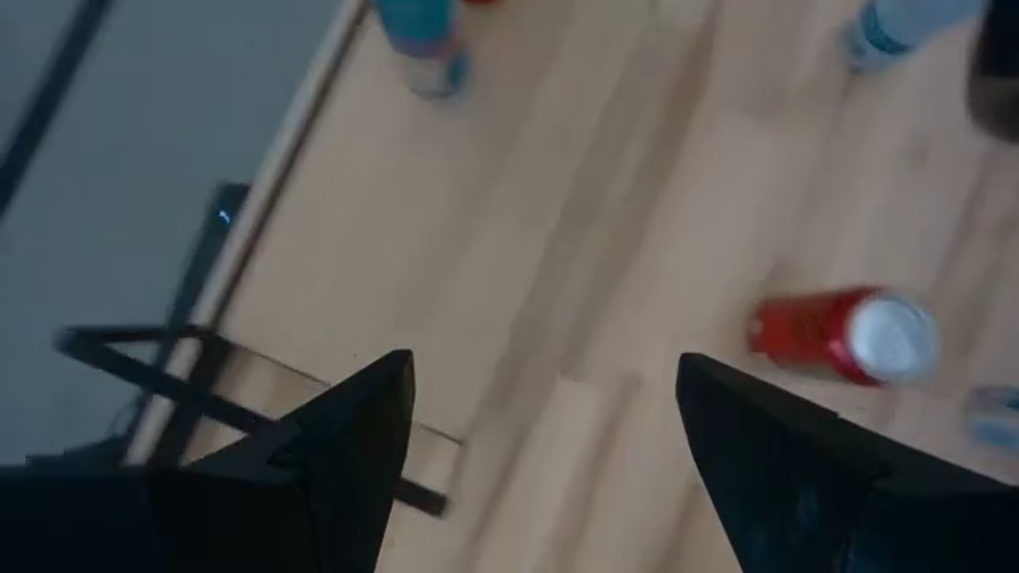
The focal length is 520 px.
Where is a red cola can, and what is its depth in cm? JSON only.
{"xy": [857, 333], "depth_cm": 30.9}
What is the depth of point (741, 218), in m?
0.437
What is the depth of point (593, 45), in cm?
39.7
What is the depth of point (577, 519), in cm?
41.5
